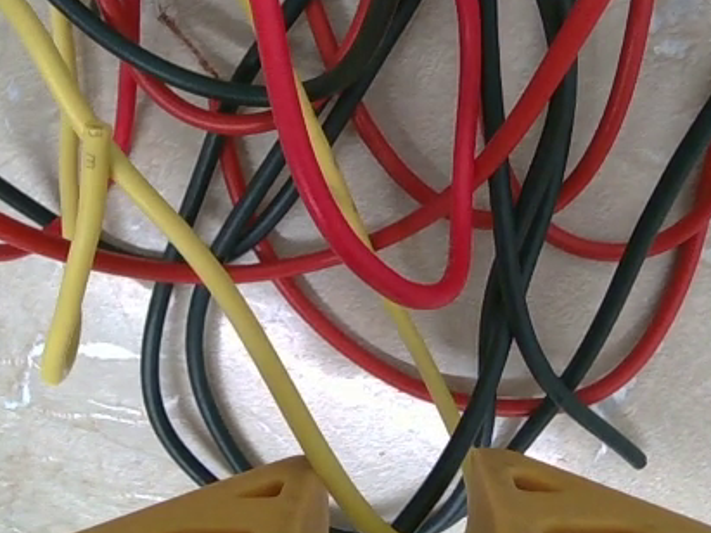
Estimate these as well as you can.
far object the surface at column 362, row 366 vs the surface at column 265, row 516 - the surface at column 362, row 366
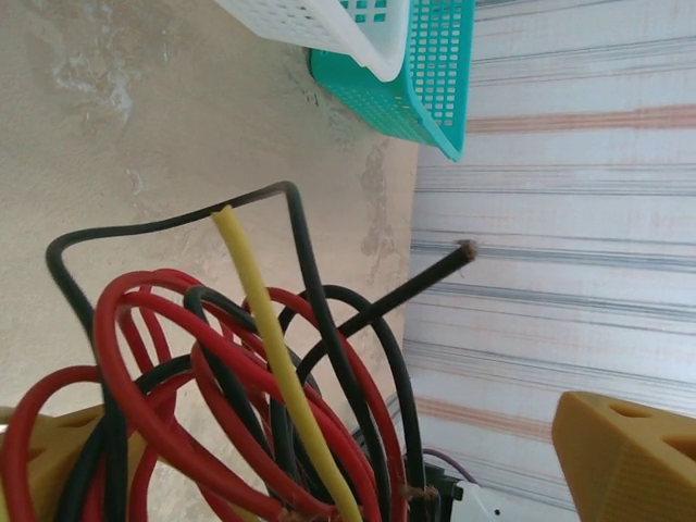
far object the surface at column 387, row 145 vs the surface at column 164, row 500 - the surface at column 387, row 145
